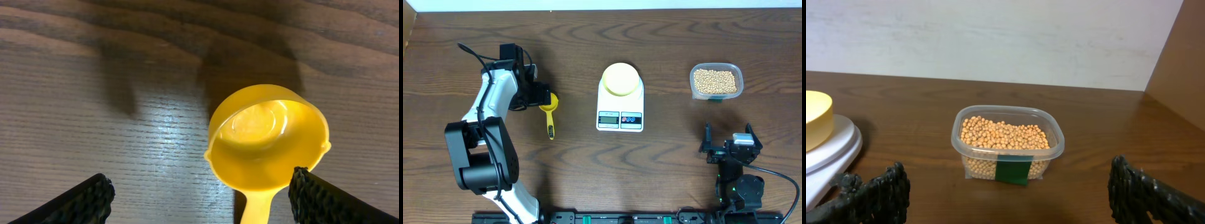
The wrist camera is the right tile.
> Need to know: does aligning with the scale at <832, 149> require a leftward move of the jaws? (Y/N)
Y
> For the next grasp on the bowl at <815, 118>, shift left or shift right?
Hmm, left.
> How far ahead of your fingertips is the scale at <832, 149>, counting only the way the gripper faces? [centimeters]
About 15.4 cm along the axis.
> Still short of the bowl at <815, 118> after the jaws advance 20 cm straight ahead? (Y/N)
N
